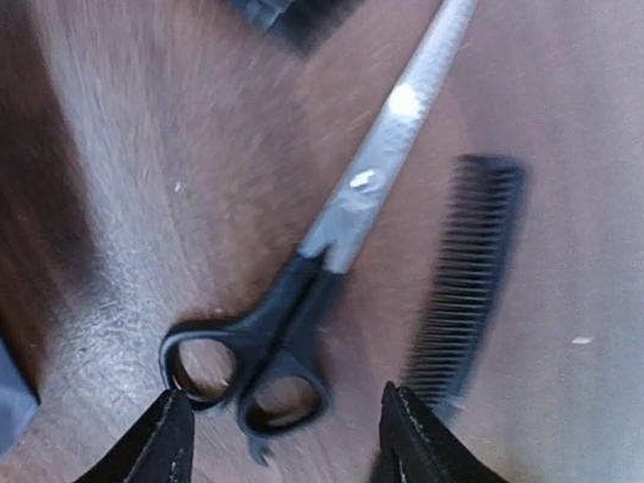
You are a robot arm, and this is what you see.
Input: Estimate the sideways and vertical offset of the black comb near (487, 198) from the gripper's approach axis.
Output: right by 58 mm, then up by 41 mm
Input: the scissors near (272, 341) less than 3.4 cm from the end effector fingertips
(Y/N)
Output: Y
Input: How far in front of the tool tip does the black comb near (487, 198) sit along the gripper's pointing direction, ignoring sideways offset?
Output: 36 mm
